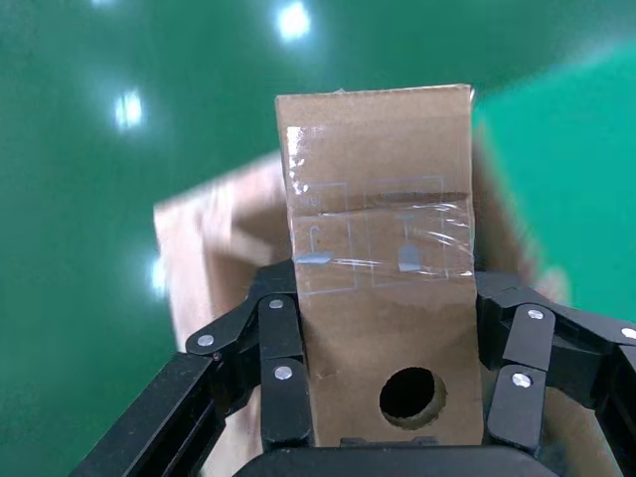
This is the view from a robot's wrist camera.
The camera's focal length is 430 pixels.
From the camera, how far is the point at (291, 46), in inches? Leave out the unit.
26
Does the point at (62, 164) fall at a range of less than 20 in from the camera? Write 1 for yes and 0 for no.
0
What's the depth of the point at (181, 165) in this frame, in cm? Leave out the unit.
67
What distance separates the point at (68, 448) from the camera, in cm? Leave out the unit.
68
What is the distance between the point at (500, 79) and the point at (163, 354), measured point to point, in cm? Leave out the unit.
62
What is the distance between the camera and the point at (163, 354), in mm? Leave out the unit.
649
